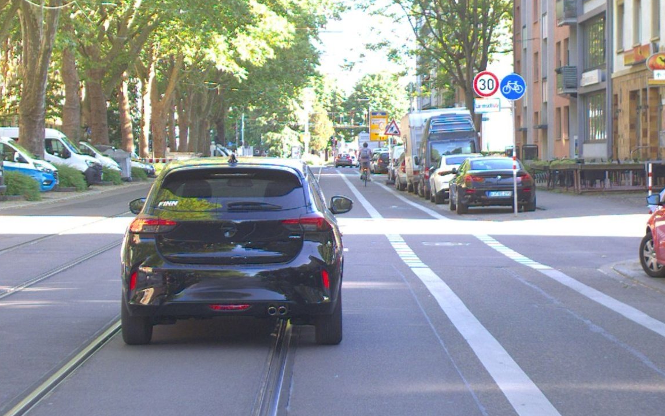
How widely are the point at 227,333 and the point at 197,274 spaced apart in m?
0.49

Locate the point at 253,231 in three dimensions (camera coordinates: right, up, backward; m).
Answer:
(-0.56, -0.17, -14.17)

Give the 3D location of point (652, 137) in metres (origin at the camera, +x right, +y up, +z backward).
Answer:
(10.93, 2.38, -67.58)

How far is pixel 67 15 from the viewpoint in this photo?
72.8 metres

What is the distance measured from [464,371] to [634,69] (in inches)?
2283

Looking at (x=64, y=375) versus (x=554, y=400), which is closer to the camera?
(x=554, y=400)

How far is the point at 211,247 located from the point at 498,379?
236cm

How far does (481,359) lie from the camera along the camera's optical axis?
14744mm

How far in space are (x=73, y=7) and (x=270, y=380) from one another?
60.6 meters

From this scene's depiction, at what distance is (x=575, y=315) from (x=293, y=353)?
473 centimetres

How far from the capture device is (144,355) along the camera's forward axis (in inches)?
575

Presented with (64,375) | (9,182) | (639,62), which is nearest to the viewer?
(64,375)

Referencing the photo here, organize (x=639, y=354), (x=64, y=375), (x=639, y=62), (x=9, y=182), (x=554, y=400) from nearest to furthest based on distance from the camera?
(x=554, y=400)
(x=64, y=375)
(x=639, y=354)
(x=9, y=182)
(x=639, y=62)

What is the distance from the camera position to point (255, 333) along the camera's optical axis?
14.3 m

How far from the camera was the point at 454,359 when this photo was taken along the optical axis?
14.8 m

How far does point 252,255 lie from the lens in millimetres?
14435

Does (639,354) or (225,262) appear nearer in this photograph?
(225,262)

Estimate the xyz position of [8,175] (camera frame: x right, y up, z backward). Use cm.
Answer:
(-955, 93, -5851)

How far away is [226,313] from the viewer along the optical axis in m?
14.2

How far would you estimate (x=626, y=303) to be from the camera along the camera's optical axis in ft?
68.4

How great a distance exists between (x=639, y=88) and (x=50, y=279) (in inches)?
1873

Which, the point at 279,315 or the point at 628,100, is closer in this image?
the point at 279,315

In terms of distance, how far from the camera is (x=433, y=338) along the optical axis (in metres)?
16.3
